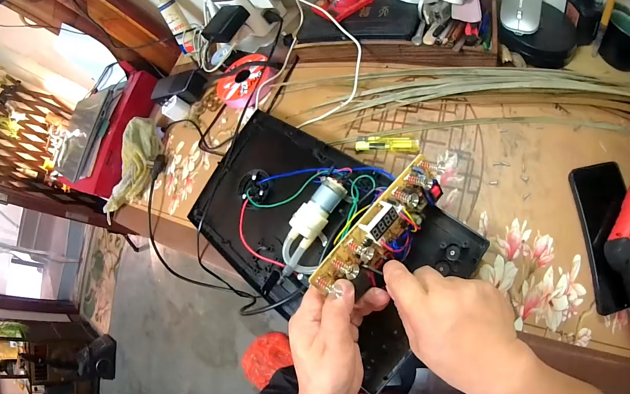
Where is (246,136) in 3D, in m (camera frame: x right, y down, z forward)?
(-0.101, -0.091, 0.455)

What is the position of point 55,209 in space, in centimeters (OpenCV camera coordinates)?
(-158.2, 1.0, 143.5)

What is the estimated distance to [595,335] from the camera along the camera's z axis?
21.1 cm

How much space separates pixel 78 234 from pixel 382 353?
247.1 centimetres

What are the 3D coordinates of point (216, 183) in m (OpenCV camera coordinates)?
(-0.146, -0.023, 0.452)

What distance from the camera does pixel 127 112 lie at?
1.980 feet

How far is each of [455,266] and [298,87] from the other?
349mm

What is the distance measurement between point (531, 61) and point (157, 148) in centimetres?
68.2

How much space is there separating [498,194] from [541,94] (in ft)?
0.52

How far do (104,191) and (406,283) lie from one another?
720 mm

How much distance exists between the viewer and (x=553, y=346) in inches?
8.89

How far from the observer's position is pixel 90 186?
0.57 meters

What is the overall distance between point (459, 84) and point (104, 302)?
2.36 m

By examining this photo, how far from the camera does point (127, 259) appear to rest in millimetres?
1694

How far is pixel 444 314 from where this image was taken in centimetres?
19.6

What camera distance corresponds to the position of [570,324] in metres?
0.23

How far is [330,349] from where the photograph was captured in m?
0.22

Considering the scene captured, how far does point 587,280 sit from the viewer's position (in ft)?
0.78
